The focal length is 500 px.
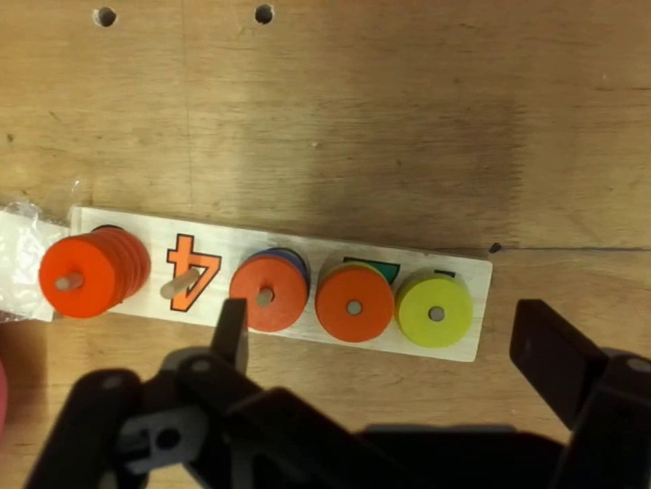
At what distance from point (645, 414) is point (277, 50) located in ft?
0.700

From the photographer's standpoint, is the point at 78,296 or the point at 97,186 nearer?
the point at 78,296

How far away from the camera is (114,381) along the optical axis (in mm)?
103

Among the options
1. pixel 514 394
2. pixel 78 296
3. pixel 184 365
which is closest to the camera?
pixel 184 365

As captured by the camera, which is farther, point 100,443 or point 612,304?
point 612,304

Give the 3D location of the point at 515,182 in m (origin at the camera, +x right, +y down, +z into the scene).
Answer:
(0.094, -0.031, 0.257)

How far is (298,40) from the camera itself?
9.67 inches

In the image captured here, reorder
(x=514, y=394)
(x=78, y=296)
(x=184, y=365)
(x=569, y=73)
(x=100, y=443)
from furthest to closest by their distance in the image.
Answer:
1. (x=514, y=394)
2. (x=569, y=73)
3. (x=78, y=296)
4. (x=184, y=365)
5. (x=100, y=443)

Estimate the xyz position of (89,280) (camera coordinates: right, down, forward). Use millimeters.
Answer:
(-102, 15, 208)

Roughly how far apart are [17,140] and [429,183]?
0.216 meters

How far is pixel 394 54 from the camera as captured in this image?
247 mm

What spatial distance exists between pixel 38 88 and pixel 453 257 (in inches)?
9.02

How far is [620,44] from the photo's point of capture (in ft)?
0.809

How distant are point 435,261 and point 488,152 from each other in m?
0.060

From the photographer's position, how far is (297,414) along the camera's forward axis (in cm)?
9.1

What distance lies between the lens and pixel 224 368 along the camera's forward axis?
113 millimetres

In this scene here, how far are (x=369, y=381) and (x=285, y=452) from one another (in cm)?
19.8

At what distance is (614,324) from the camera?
268mm

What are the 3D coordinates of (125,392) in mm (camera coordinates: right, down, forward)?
(-42, 31, 101)

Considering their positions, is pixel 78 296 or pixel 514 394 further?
pixel 514 394

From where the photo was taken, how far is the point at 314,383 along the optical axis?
0.274 meters

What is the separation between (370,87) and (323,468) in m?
0.207

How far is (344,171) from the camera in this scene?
25.5 centimetres
